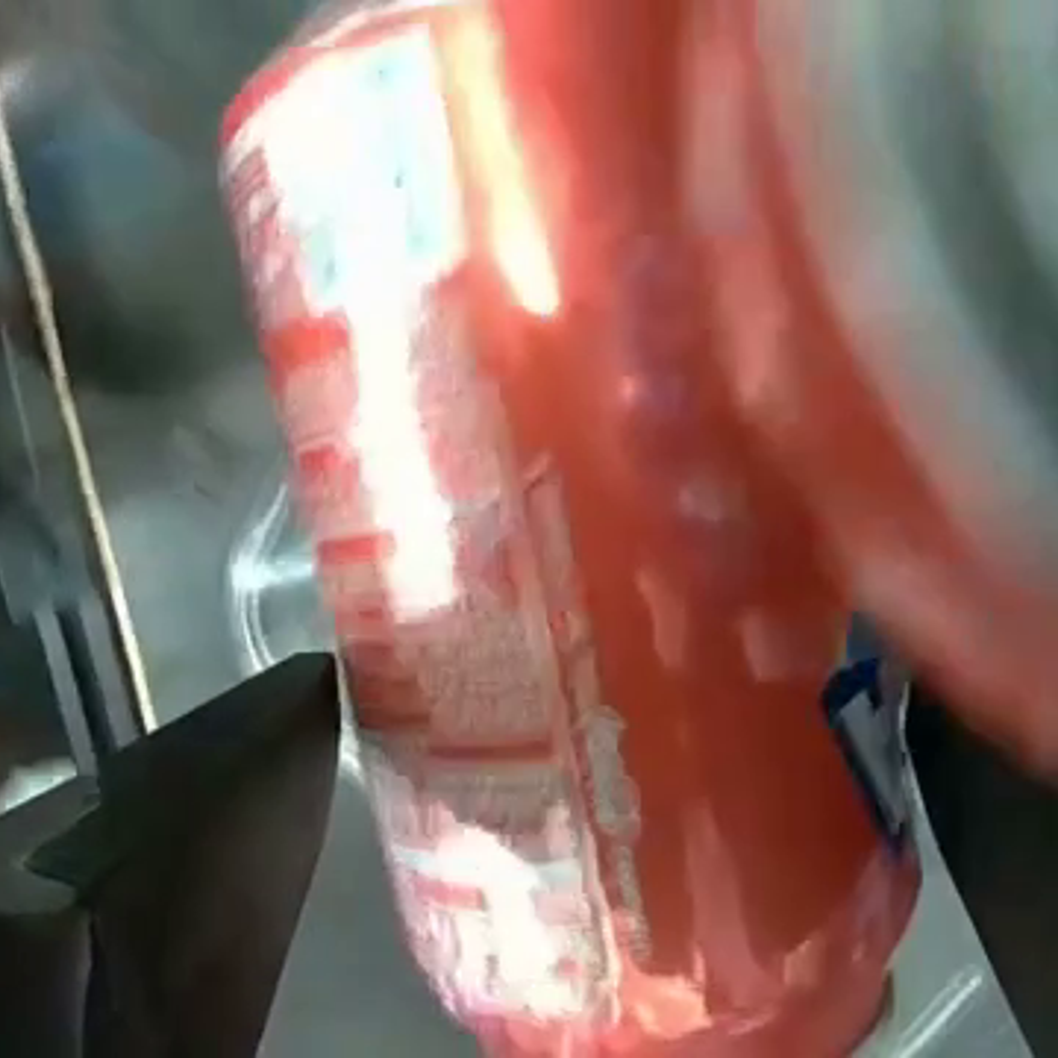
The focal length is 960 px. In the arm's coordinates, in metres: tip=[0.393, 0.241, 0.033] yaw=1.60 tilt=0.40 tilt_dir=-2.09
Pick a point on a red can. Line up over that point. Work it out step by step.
Red can: pixel (656, 877)
Spot straight below the gripper: (626, 694)
Offset right in the picture: about 0.010 m
Offset up in the picture: about -0.006 m
Picture right, in the arm's axes = (cos(yaw), sin(yaw)) = (cos(1.60), sin(1.60)) = (-0.029, 1.000)
Picture up, in the arm's axes = (-sin(yaw), cos(yaw)) = (-1.000, -0.029)
Move = offset right * picture right + offset up * picture up = 0.010 * (-0.029, 1.000) + (-0.006) * (-1.000, -0.029) = (0.006, 0.010) m
Goal = tip + move = (0.393, 0.241) + (0.006, 0.010) = (0.399, 0.251) m
Distance to move = sqrt(0.006^2 + 0.010^2) = 0.012 m
Already lined up (within 0.02 m)? 0.012 < 0.02, so yes
